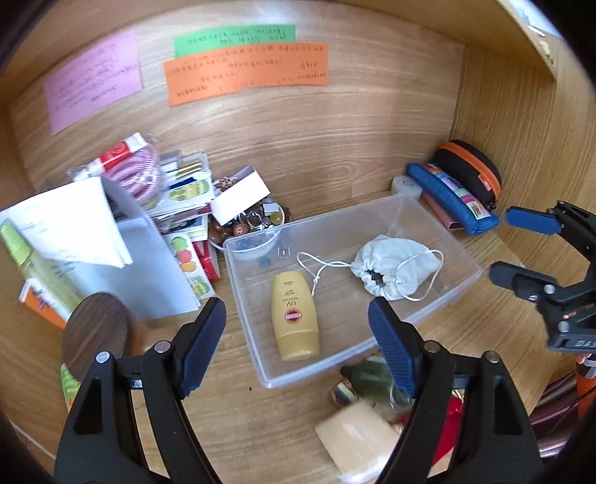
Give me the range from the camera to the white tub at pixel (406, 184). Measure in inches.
Somewhere near 16.1 inches.

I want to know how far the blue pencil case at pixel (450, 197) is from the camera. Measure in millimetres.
The depth is 334 millimetres.

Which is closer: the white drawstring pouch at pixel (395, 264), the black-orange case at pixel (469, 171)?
The white drawstring pouch.

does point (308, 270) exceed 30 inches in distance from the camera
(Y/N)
N

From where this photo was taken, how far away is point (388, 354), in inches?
It's about 3.2 inches away.

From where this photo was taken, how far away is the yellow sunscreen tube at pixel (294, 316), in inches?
Estimated at 9.1 inches.

